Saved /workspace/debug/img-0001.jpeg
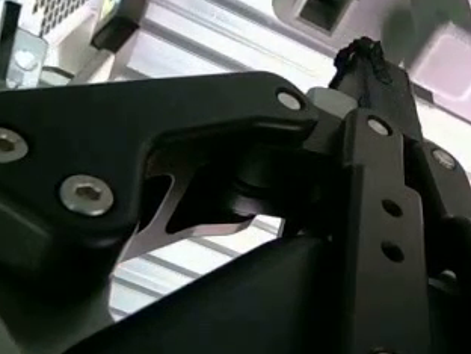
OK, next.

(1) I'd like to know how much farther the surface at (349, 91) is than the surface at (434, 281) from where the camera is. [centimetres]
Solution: My estimate is 5.3 centimetres.
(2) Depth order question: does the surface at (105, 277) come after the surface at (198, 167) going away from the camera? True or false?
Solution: False
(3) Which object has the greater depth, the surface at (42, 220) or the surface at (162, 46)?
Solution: The surface at (162, 46) is the more distant one.
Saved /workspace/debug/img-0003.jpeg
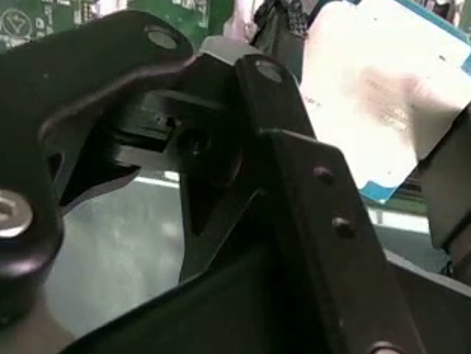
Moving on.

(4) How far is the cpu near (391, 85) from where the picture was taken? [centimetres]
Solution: It's roughly 14.3 centimetres from the lens.
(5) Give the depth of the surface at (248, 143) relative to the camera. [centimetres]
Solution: 10.0 centimetres, roughly.
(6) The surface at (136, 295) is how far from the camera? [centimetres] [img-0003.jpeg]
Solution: 23.3 centimetres from the camera.
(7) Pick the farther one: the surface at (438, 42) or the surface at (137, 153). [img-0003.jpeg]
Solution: The surface at (438, 42) sits farther back.
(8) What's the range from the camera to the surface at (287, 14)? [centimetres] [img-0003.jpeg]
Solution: Roughly 14.0 centimetres from the viewpoint.
